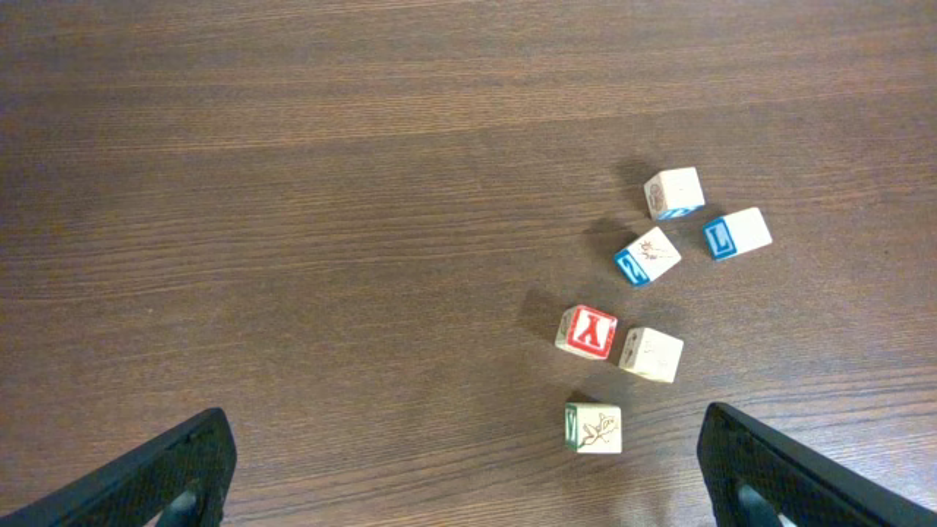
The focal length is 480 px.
Q1. From the camera's angle, does the red-lettered cube at (587, 327) head right if it's pushed away from the blue-marked cube at (737, 233)? Return JSON.
A1. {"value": "no"}

Q2. If the blue-marked cube at (737, 233) is tapped gently on its right side as the camera sees it, so it shifts a bit, are the pale cube at (593, 419) and the blue-marked cube at (737, 233) closer together or further apart afterwards? Return JSON.
A2. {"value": "closer together"}

Q3. If someone wants the gripper to back off from the red-lettered cube at (587, 327), which way, right or left, should they move it in the camera's view? Return JSON.
A3. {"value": "left"}

